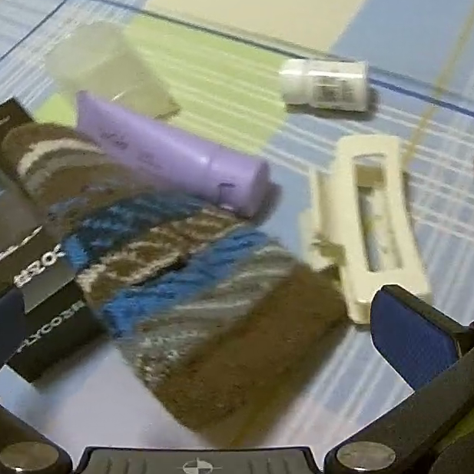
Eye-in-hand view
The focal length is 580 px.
**If a laser dot intended for the small white bottle at (306, 81) fell on the striped knitted sock at (200, 299), would the dot be off to the right or left of where it should be?**
left

**Would a depth camera at this viewpoint give the striped knitted sock at (200, 299) a lesser depth reading than the small white bottle at (306, 81)?**
yes

**Suppose someone stood far beyond both objects, looking straight back toward the camera. Which would be farther from them, the small white bottle at (306, 81) or the striped knitted sock at (200, 299)?**
the striped knitted sock

**Reading this image like a line of English text, which would you reach first, the small white bottle at (306, 81) or the striped knitted sock at (200, 299)?**
the striped knitted sock

